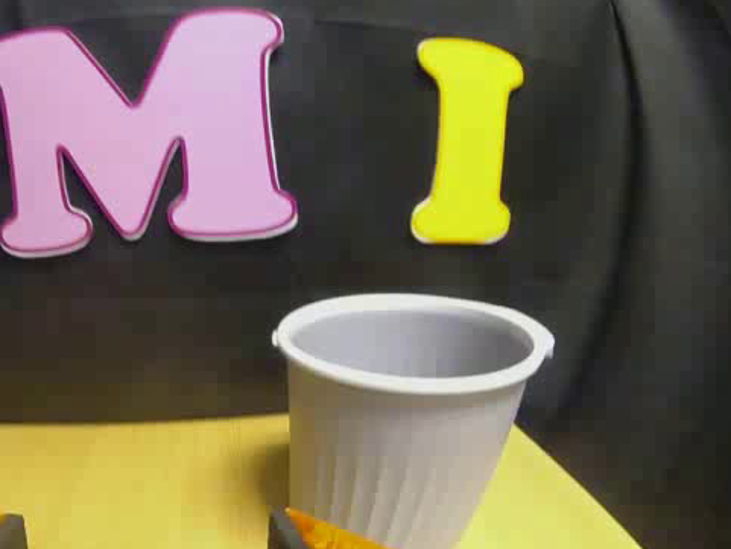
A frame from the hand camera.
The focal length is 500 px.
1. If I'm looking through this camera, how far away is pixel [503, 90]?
Approx. 61.9 cm
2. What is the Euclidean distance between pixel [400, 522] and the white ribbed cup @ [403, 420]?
Approx. 11.3 cm
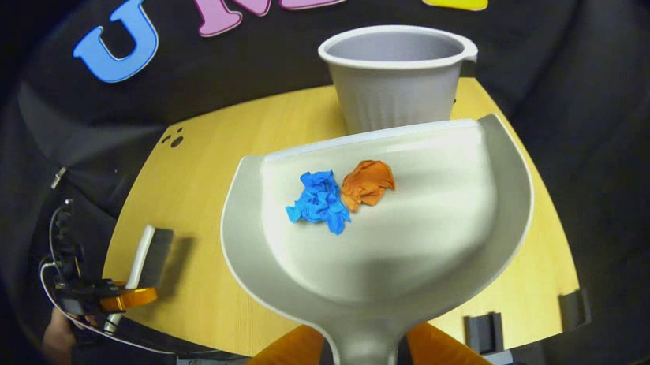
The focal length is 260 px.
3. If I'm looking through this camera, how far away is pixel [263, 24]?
Approx. 45.5 cm
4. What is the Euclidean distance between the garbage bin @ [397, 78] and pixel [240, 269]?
Approx. 24.8 cm
